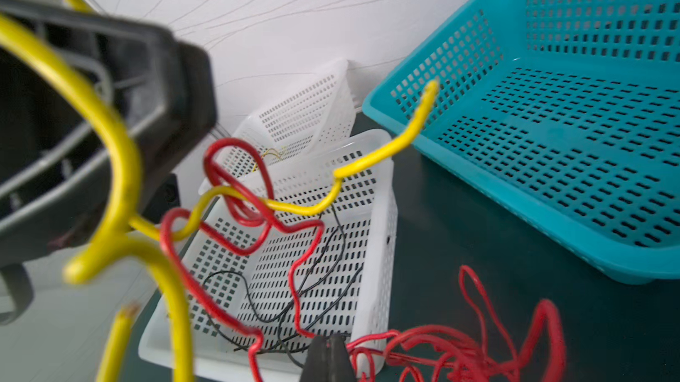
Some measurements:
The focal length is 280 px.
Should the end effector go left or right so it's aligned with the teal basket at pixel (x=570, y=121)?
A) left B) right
B
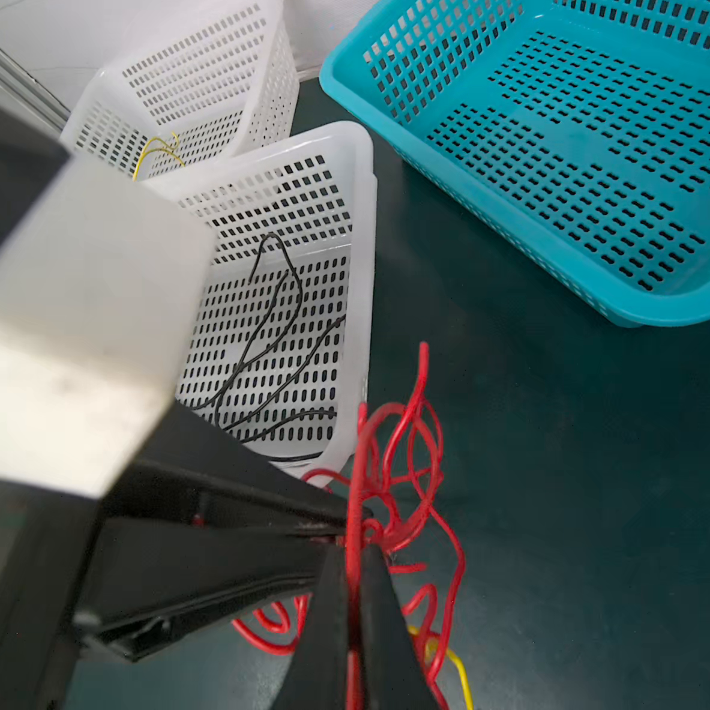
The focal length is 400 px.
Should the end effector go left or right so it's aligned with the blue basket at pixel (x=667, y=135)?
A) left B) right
B
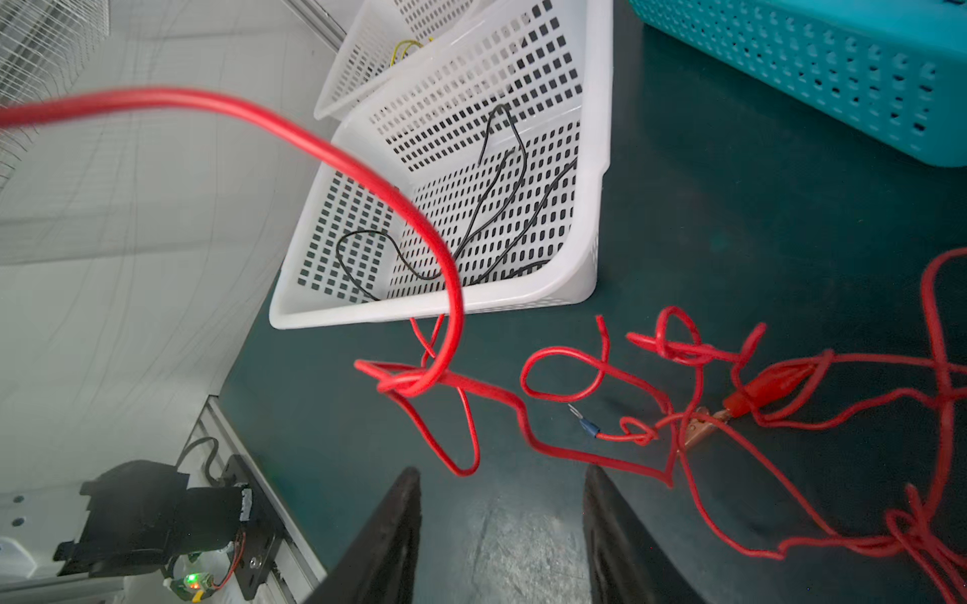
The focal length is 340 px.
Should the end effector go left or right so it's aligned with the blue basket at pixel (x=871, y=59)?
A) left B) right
B
